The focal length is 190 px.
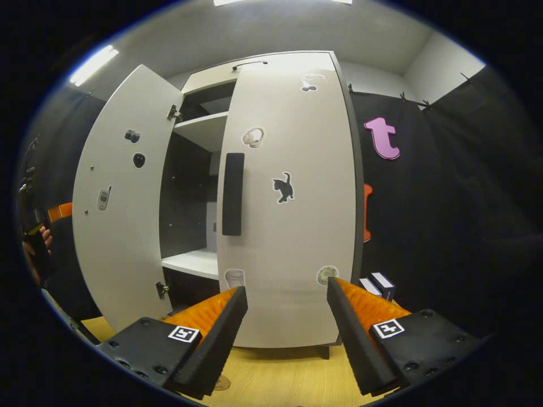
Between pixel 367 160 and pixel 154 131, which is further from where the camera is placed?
pixel 367 160

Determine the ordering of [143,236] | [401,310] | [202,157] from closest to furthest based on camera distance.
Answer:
[401,310], [143,236], [202,157]

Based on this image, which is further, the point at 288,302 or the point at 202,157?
the point at 202,157

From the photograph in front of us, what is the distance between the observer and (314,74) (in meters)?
0.359

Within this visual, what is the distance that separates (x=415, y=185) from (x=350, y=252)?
0.755m

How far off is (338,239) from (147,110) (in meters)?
0.579

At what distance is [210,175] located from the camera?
0.738 m

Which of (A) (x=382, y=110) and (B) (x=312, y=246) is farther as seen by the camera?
(A) (x=382, y=110)

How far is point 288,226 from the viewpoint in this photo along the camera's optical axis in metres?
0.334

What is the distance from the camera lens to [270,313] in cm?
32.3

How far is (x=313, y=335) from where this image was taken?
29.8 cm

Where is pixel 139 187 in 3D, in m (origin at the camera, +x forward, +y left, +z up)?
(0.367, 0.334, 0.047)

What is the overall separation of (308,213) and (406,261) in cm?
79.2

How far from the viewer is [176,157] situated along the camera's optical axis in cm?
51.0

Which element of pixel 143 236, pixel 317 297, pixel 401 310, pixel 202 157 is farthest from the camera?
pixel 202 157

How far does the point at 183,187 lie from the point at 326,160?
0.476 m

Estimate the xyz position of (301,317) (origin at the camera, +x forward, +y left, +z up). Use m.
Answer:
(0.309, -0.061, -0.276)

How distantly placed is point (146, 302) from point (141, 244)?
0.188 meters

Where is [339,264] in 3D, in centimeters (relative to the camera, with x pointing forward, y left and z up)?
(30.7, -12.7, -13.2)

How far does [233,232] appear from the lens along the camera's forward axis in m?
0.304

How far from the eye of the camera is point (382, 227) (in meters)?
0.752

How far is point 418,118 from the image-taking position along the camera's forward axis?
2.380 feet

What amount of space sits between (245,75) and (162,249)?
24.86 inches
